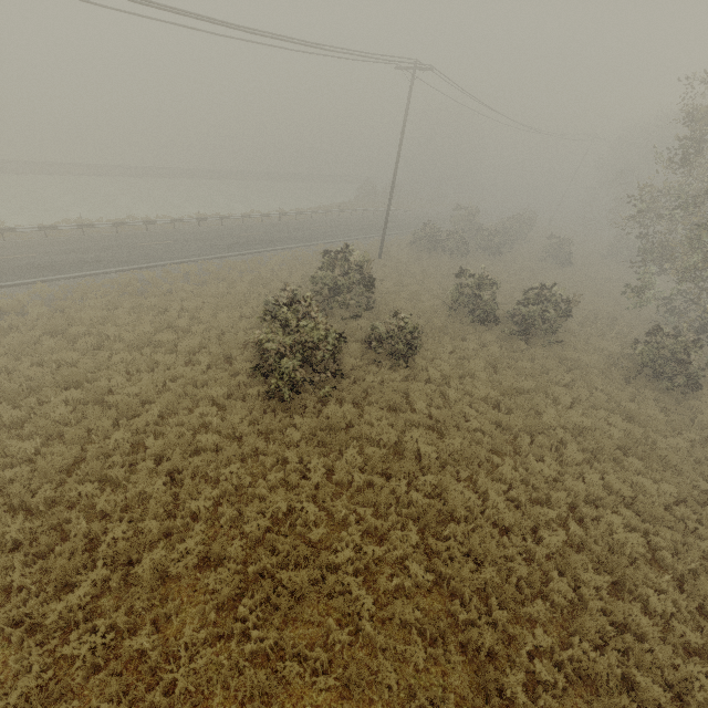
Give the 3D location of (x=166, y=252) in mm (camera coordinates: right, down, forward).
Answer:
(-11918, -6434, 22500)

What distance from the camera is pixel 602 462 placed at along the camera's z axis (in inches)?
439

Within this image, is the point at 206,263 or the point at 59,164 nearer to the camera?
the point at 206,263

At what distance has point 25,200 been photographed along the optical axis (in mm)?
32719

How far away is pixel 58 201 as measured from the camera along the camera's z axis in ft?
111

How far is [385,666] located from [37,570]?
6998 mm

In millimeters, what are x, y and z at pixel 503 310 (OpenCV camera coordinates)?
(8919, -2600, 21062)

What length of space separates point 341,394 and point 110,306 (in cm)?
1164

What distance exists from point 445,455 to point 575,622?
4580mm

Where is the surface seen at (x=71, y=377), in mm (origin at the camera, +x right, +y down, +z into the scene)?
(-8995, 757, 11266)

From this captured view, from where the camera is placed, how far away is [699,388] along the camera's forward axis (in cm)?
1490

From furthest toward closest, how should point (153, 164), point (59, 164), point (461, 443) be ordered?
point (153, 164) > point (59, 164) > point (461, 443)

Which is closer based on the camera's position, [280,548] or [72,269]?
[280,548]

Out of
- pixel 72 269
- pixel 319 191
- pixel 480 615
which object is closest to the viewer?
pixel 480 615

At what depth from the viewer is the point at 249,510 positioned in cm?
834

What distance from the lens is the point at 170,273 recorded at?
64.3 ft

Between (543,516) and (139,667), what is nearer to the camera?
(139,667)

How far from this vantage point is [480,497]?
9344mm

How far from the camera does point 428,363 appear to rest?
14.8 metres

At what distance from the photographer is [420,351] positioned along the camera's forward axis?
51.8ft

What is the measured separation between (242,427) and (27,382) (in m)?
7.18

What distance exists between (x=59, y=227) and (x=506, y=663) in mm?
30278
